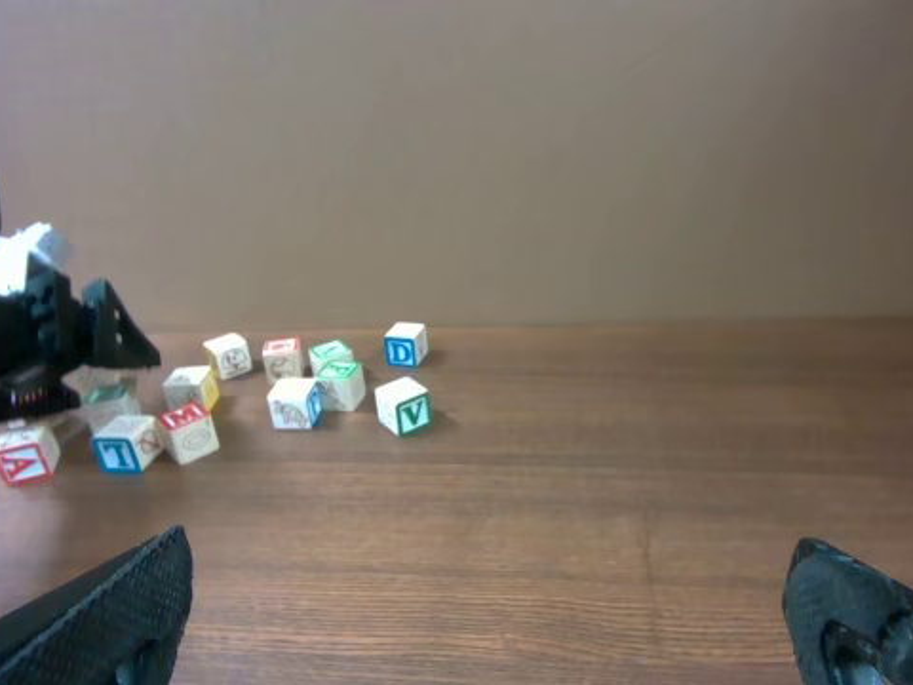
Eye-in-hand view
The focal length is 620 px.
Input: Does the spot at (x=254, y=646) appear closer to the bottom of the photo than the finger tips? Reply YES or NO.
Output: YES
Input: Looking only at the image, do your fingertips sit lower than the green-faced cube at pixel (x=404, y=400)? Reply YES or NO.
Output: YES
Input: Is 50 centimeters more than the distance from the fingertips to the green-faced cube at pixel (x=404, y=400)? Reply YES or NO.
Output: YES
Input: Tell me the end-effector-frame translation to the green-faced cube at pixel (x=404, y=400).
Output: 6.4 centimeters left, 15.6 centimeters down, 32.0 centimeters forward
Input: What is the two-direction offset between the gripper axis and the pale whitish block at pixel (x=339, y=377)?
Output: 12.0 centimeters left, 15.8 centimeters down
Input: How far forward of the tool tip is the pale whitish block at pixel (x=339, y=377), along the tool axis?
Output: Roughly 35.9 centimeters
